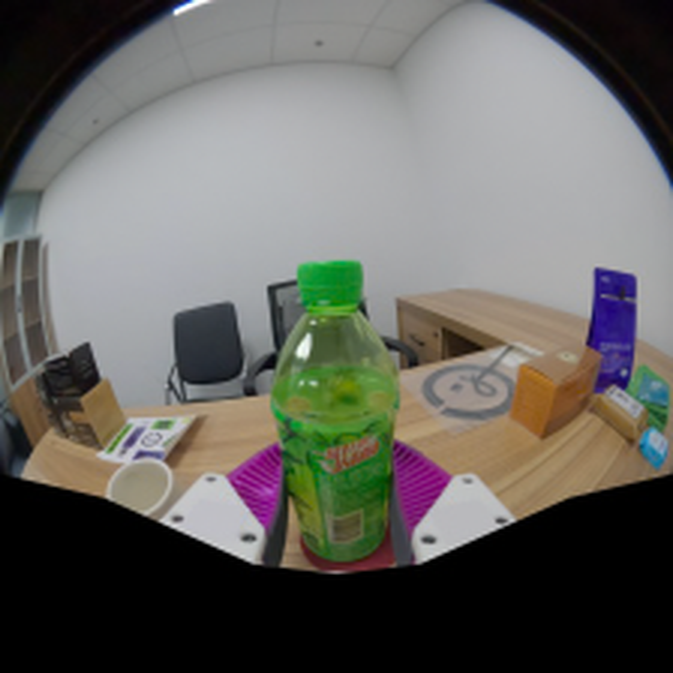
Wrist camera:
Q: Give a pixel on the green plastic bottle, and its distance along the optical axis in inches. Not visible? Then just say 'skip'.
A: column 334, row 422, 3.6 in
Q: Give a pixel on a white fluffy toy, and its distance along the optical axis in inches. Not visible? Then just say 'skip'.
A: skip
Q: Find the small orange box. Give the pixel, then the depth in inches. Not visible? Then just say 'skip'.
A: column 551, row 392, 8.0 in
